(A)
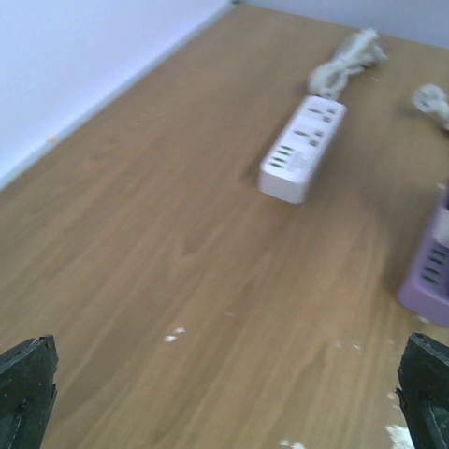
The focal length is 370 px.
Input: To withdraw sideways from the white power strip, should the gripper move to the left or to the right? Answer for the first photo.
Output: left
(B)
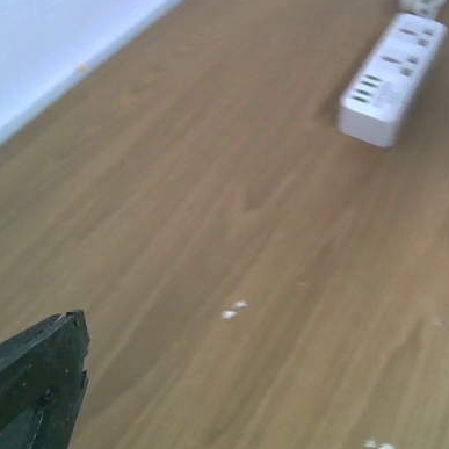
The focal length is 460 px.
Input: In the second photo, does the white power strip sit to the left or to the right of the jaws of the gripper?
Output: right
